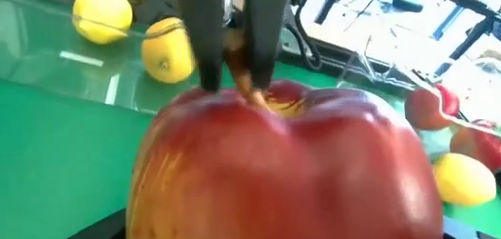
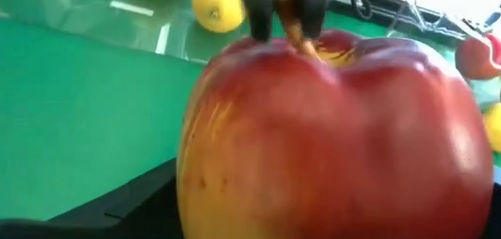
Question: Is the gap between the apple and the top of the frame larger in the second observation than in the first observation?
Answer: No.

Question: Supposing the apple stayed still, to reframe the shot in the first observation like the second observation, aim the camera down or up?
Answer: Down.

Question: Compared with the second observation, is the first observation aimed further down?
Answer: No.

